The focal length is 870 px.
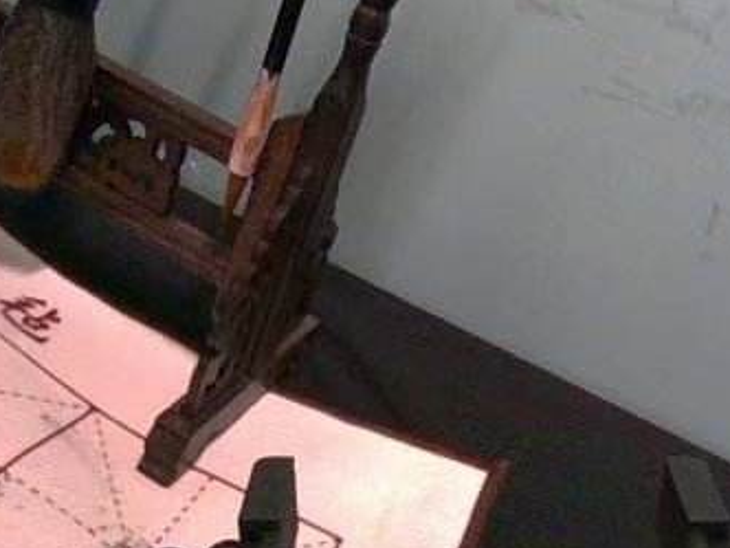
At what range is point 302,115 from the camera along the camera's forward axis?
0.935ft

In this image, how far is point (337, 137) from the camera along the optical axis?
0.921ft

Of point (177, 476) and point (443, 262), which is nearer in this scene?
point (177, 476)

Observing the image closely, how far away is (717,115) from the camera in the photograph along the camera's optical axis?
36.3cm

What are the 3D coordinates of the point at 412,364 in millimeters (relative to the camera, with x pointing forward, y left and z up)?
(402, -22, -41)

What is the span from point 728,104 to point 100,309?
28.0cm

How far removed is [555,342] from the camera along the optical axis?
428mm

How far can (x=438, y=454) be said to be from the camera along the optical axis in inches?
13.38

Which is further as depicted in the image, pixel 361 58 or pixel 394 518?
pixel 394 518

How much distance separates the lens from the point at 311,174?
0.289 m

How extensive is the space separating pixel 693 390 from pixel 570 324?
6.7 centimetres

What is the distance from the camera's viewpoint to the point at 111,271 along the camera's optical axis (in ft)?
1.273

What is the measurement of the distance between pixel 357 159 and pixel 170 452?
0.185 meters

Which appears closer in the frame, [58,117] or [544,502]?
[58,117]

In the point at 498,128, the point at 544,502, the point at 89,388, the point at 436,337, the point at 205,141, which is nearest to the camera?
the point at 205,141

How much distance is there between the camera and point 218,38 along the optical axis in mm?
435

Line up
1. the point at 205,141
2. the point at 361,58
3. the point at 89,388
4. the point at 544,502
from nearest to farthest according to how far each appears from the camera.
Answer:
the point at 361,58, the point at 205,141, the point at 89,388, the point at 544,502

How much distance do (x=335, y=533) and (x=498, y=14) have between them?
0.230 metres

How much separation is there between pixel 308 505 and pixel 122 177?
139 mm

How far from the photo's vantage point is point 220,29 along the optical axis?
0.433 meters

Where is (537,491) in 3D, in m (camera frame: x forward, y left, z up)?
(0.359, -0.072, -0.090)

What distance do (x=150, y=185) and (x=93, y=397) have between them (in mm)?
80

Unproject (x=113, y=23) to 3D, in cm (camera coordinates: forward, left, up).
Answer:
(45.3, 13.0, 13.1)
